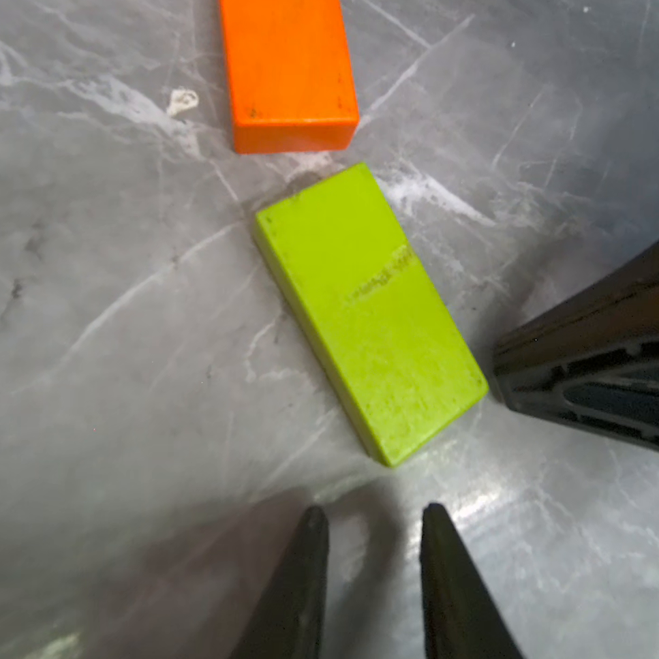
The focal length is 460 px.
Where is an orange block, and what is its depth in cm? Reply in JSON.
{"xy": [280, 9], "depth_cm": 10.8}
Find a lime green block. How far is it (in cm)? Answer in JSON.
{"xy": [348, 270], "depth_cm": 10.1}
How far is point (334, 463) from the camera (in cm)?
10.4
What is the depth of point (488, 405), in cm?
11.7
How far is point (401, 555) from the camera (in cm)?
10.3
